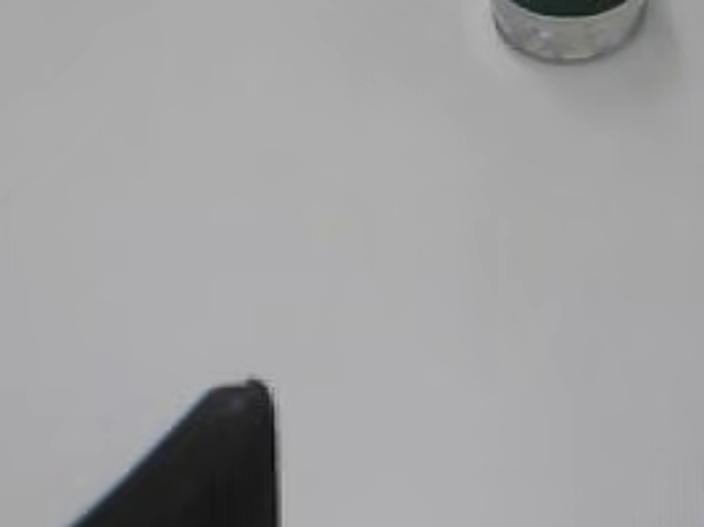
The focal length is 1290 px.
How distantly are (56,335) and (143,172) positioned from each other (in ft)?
0.224

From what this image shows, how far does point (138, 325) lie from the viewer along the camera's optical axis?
421 millimetres

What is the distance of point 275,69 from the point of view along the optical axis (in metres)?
0.481

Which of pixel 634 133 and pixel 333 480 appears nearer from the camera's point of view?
pixel 333 480

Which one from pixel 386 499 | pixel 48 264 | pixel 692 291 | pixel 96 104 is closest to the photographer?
pixel 386 499

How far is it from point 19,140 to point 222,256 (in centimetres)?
9.4

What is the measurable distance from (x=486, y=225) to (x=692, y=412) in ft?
0.303

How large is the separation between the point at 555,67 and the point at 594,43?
1.8 centimetres

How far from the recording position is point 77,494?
38.8 cm

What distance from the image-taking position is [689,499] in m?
0.369

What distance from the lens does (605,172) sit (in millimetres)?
440

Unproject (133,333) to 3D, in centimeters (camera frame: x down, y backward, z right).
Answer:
(2.1, -41.9, -6.8)

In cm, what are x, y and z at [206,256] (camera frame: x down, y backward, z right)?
(-0.3, -43.4, -4.7)

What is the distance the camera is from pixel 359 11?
1.629 ft

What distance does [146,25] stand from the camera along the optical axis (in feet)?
1.645

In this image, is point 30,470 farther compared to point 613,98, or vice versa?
point 613,98

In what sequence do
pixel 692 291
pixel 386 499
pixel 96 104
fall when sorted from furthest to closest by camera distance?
pixel 96 104
pixel 692 291
pixel 386 499

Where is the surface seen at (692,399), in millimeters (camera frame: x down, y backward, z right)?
(41, -386, 101)

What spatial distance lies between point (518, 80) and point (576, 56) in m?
0.023

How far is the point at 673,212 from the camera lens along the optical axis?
0.427 metres

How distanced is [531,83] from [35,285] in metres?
0.185

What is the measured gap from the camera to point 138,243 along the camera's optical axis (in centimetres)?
43.9
